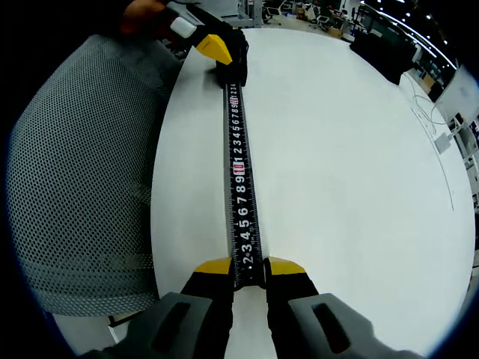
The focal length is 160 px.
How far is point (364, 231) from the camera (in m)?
0.129
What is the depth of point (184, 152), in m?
0.168
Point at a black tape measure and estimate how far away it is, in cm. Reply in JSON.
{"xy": [247, 254], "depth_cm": 11.9}
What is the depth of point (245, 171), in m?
0.151
